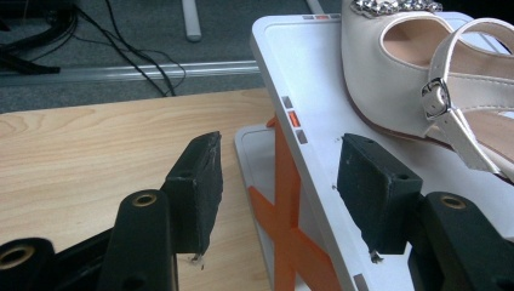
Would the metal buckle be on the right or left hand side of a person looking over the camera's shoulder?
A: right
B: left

A

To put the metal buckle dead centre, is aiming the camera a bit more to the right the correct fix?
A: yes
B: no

A

